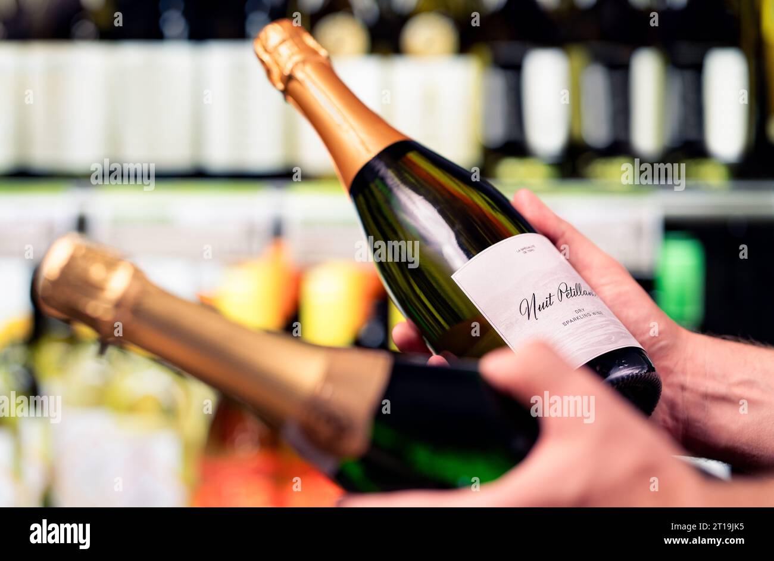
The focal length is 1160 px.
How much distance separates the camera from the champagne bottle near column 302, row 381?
49.7 centimetres
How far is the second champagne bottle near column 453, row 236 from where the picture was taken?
68.4 centimetres
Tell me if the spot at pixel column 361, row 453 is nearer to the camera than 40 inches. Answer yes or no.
yes
